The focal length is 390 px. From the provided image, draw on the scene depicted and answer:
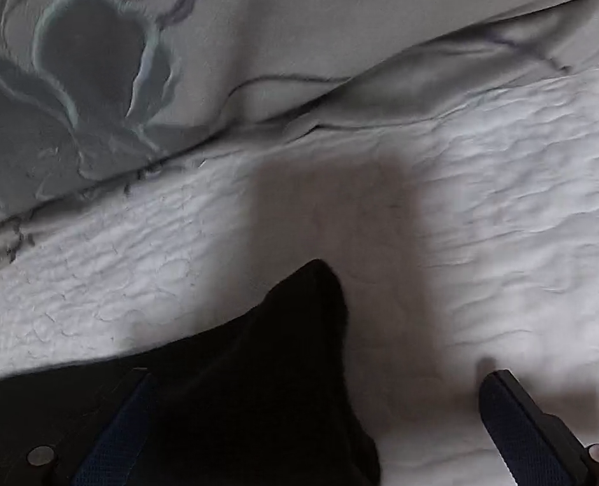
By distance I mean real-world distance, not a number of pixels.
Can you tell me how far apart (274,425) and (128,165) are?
11.8 cm

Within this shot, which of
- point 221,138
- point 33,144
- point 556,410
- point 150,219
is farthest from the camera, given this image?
point 150,219

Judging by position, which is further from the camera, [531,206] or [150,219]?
[150,219]

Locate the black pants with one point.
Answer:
[240, 395]

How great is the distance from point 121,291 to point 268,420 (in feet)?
0.330

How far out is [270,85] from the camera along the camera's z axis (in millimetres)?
124

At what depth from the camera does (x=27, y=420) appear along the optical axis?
170 mm

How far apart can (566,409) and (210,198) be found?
0.165m

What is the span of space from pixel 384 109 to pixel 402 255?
0.195ft

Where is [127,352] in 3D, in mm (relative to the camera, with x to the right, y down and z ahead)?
(-77, 48, 158)

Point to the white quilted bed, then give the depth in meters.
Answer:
(597, 236), 0.105 meters

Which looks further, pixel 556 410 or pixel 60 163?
pixel 60 163

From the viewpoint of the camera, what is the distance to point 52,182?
0.150m

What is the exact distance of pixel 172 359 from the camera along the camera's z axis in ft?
0.485

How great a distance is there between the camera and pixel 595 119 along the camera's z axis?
0.121 m

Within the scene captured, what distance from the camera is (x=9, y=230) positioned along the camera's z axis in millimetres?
218

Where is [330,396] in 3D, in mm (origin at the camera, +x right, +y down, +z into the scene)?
(9, 49, 118)

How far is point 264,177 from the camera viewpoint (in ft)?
0.556

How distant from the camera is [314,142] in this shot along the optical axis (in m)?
0.165
